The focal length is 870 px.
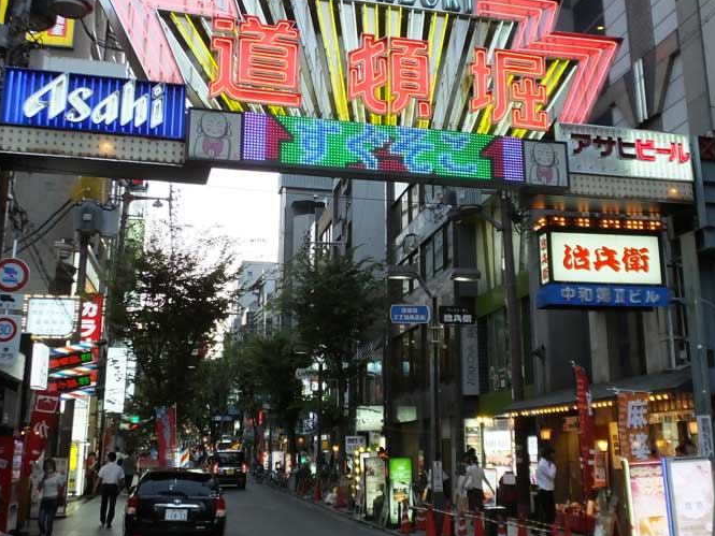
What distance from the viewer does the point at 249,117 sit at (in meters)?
14.3

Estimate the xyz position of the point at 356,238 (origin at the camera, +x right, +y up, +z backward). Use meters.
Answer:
(-0.05, 1.87, -55.42)

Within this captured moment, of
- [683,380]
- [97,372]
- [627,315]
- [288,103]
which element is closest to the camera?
[288,103]

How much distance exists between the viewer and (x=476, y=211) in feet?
90.0

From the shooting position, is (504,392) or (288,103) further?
(504,392)

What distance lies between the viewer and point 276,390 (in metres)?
51.2

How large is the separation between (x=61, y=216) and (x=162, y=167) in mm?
10874

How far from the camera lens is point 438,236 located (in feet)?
124

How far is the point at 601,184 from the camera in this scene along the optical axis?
1576 cm

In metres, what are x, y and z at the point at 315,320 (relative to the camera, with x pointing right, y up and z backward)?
(-1.89, -2.37, -39.72)

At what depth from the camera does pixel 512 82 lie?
16400 mm

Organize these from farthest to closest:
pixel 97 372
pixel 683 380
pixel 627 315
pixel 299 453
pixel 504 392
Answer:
pixel 299 453, pixel 97 372, pixel 504 392, pixel 627 315, pixel 683 380

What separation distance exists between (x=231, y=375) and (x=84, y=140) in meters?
52.9

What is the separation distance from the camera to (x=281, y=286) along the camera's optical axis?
49157 millimetres

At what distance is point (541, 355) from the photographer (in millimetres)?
26076

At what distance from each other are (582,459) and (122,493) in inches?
1191

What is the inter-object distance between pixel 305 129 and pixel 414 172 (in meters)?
1.99

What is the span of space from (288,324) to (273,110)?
46.6 meters

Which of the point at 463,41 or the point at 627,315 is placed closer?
the point at 463,41

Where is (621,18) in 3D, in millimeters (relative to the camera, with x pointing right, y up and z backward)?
(7530, 7093, -24030)

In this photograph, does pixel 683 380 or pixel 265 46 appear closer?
pixel 265 46

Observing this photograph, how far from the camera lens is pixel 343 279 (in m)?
40.0

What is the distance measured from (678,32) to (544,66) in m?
5.78
